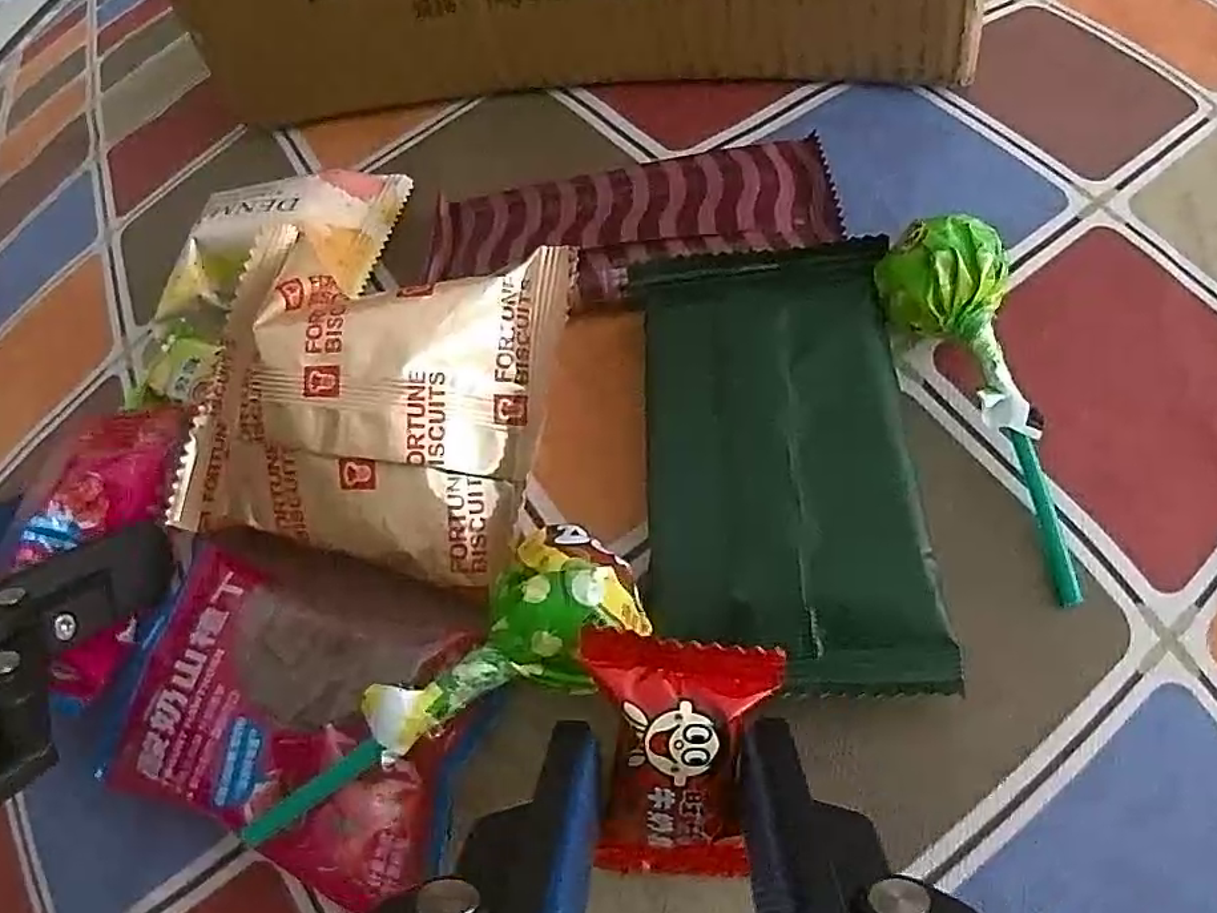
> Which of the dark green bar at [792, 473] and the small red candy is at the front, depth-wise?
the small red candy
> Determine the physical width of the dark green bar at [792, 473].
approximately 4.6 cm
> how far away is the maroon bar at [645, 206] from the camera in this shot
approximately 17.2 cm
> distance from the maroon bar at [645, 206] to the small red candy at [678, 752]?
approximately 11.8 cm
